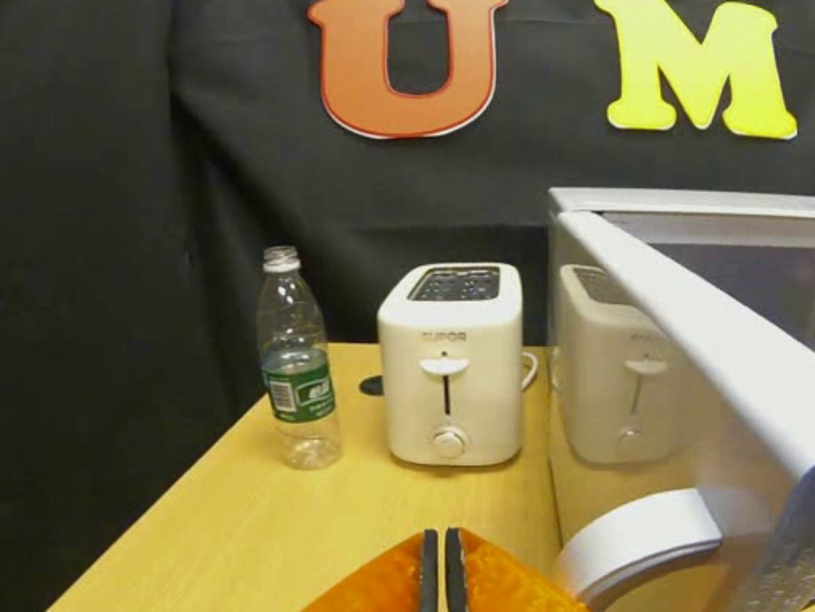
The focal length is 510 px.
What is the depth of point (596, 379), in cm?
22.9
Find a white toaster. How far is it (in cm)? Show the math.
Pixel: (451, 308)
Edges: (381, 365), (520, 363)
Span in the image = sqrt((520 - 381)^2 + (365 - 363)^2) = 139 px
Actual span ≈ 10.8 cm
Distance from the camera = focal length * actual span / span in the image = 510 * 10.8 / 139 = 39.6 cm
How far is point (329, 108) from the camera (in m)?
0.680
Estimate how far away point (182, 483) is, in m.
0.389
